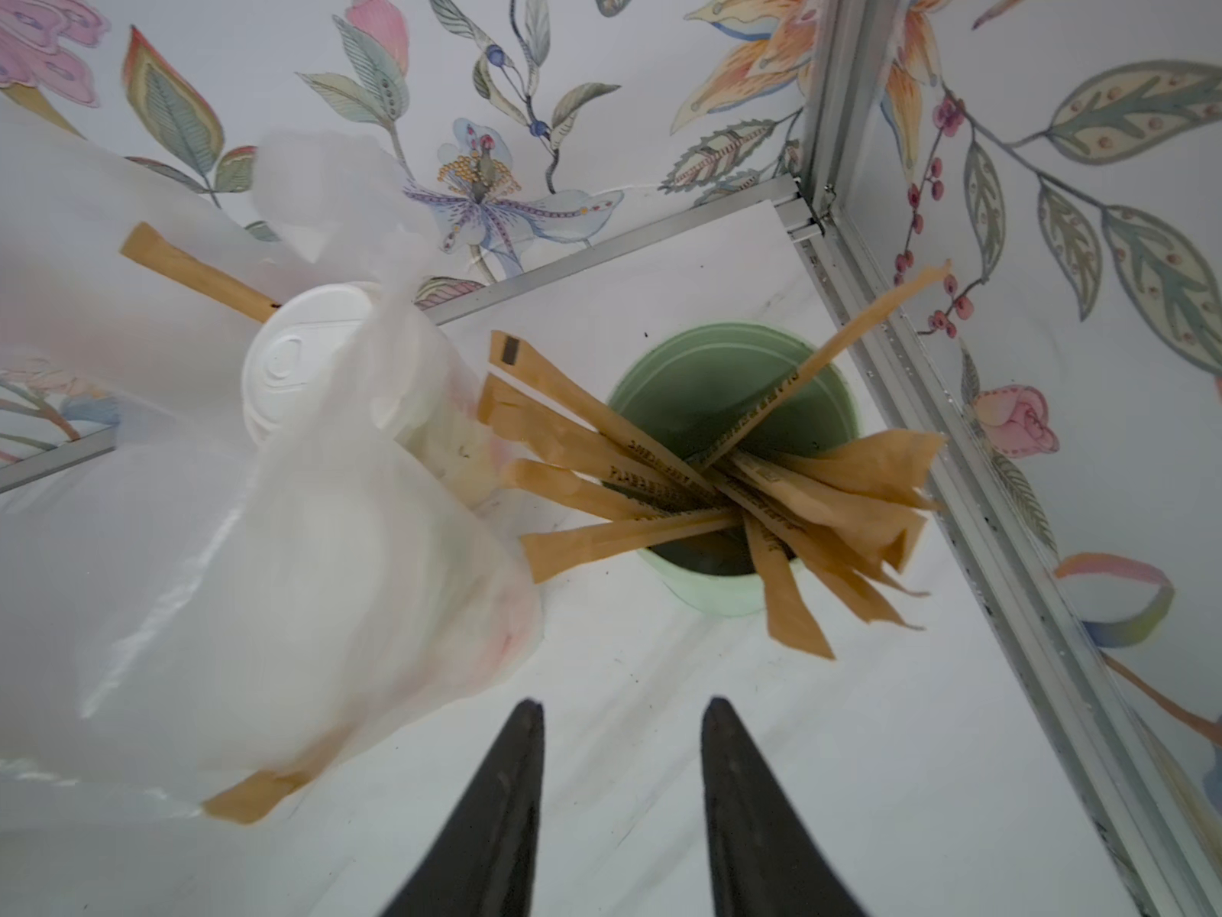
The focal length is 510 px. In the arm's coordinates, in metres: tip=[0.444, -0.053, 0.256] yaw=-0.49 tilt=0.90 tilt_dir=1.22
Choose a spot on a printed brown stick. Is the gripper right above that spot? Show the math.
Printed brown stick: at (517, 358)
Where the gripper would land: (693, 702)
Gap right in the image ~ -0.044 m
Gap up in the image ~ 0.104 m
Image right, in the arm's axes = (cos(yaw), sin(yaw)) = (cos(-0.49), sin(-0.49)) = (0.882, -0.471)
Image up, in the arm's axes = (-sin(yaw), cos(yaw)) = (0.471, 0.882)
Move = gap right * image right + gap up * image up = -0.044 * (0.882, -0.471) + 0.104 * (0.471, 0.882) = (0.010, 0.112) m
Goal = tip + move = (0.444, -0.053) + (0.010, 0.112) = (0.454, 0.059) m
Length of the move = sqrt(0.010**2 + 0.112**2) = 0.112 m
Lined up (within 0.02 m)? 0.112 >= 0.02, so no
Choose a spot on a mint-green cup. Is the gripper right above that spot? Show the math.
Mint-green cup: at (700, 377)
Where the gripper would land: (693, 702)
Gap right in the image ~ 0.018 m
Gap up in the image ~ 0.138 m
Image right, in the arm's axes = (cos(yaw), sin(yaw)) = (cos(-0.49), sin(-0.49)) = (0.882, -0.471)
Image up, in the arm's axes = (-sin(yaw), cos(yaw)) = (0.471, 0.882)
Move = gap right * image right + gap up * image up = 0.018 * (0.882, -0.471) + 0.138 * (0.471, 0.882) = (0.081, 0.113) m
Goal = tip + move = (0.444, -0.053) + (0.081, 0.113) = (0.525, 0.060) m
Length of the move = sqrt(0.081**2 + 0.113**2) = 0.139 m
Lined up (within 0.02 m)? 0.139 >= 0.02, so no
